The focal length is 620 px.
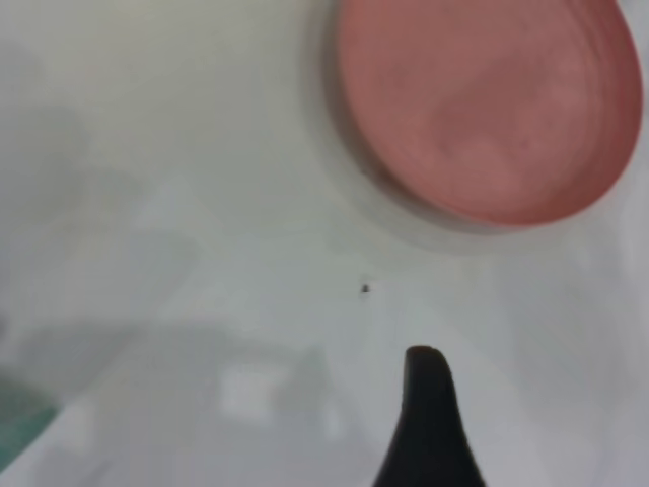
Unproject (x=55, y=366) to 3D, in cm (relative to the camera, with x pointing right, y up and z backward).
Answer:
(-12.5, -5.3, -28.4)

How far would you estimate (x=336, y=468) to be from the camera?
315 mm

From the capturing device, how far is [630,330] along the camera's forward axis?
15.24 inches

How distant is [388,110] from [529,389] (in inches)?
7.02

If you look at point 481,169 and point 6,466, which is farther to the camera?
point 481,169

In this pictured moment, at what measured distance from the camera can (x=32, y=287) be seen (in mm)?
287

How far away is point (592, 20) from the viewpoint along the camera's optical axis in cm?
38.8

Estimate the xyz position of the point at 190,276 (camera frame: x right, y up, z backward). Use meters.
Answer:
(-0.070, -0.013, -0.310)

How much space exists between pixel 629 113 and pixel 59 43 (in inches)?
12.82

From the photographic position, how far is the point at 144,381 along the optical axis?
11.61 inches

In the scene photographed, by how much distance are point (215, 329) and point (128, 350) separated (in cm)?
4.2

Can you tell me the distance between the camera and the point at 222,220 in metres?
0.319

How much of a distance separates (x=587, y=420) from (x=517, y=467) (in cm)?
5.5

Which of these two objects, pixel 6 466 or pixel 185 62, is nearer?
pixel 6 466

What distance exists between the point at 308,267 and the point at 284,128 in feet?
0.253

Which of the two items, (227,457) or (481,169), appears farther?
(481,169)

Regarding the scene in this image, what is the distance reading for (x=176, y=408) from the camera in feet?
0.975

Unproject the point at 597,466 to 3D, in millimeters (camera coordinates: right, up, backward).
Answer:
(154, -125, -363)

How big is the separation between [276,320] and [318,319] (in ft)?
0.075

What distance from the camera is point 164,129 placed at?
31.9cm

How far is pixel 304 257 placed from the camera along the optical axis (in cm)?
33.0
